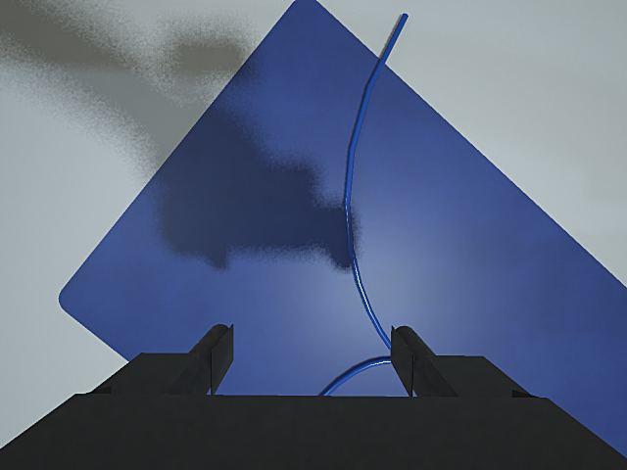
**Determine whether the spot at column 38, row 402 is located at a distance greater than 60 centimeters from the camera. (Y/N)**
N.

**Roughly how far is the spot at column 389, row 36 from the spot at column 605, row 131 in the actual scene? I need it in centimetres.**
19.8

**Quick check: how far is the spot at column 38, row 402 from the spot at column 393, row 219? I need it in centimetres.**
36.2

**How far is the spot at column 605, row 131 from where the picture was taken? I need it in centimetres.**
24.9

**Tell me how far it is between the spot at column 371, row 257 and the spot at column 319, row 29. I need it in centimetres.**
19.1

